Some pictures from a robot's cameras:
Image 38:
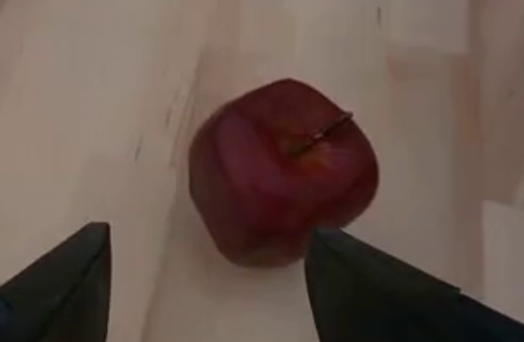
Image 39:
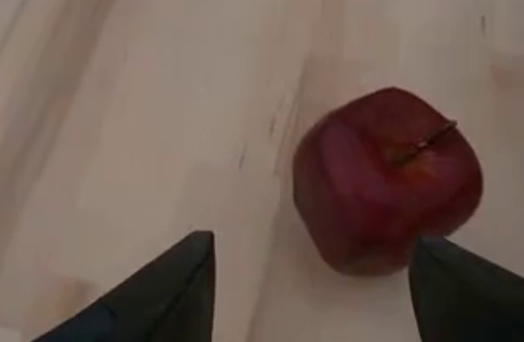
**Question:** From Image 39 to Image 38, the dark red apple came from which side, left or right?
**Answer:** right

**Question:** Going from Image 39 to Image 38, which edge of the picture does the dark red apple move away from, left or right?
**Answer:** right

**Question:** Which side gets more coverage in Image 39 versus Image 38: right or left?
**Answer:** left

